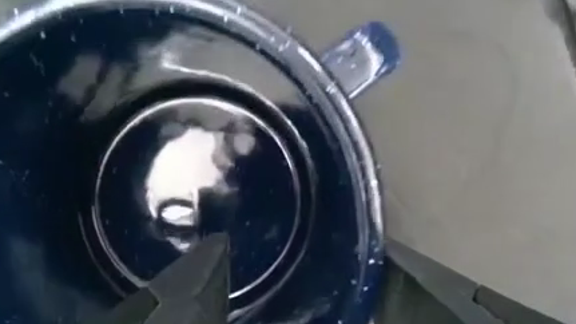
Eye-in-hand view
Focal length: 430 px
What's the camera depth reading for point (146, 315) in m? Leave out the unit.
0.061

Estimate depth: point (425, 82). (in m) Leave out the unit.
0.194

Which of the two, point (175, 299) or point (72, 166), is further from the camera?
point (72, 166)

